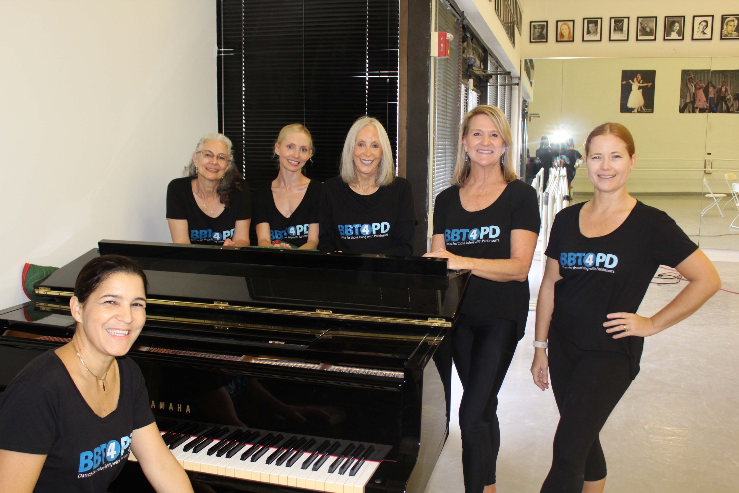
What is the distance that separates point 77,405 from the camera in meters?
1.28

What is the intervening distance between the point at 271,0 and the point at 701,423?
3.72m

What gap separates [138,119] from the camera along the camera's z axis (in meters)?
3.14

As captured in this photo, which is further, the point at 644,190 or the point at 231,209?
the point at 644,190

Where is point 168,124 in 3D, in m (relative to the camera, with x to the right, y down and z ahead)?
(-1.18, -0.71, 3.40)

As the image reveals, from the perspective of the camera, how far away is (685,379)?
13.2 ft

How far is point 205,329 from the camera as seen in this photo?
181 centimetres

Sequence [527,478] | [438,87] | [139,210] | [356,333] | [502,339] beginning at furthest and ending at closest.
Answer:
[438,87], [139,210], [527,478], [502,339], [356,333]

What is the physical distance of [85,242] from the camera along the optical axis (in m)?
2.83

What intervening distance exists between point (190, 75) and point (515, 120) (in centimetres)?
637

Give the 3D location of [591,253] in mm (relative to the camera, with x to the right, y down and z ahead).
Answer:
(708, 21, 1845)

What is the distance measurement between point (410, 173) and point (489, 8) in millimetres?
3197

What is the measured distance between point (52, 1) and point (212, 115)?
4.74 ft

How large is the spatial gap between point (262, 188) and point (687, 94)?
26.8 feet

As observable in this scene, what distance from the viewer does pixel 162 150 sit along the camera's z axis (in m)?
3.36

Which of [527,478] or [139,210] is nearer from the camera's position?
[527,478]

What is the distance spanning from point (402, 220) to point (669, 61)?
8.17 metres

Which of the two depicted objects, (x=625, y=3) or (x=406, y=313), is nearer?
(x=406, y=313)

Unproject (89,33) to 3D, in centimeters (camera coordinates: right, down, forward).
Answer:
(-133, -101, 275)

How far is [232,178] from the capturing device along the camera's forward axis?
3047 mm

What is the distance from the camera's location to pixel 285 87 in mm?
3939

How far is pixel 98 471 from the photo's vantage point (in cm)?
134

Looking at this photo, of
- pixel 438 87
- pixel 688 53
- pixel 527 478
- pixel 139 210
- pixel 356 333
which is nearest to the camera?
pixel 356 333
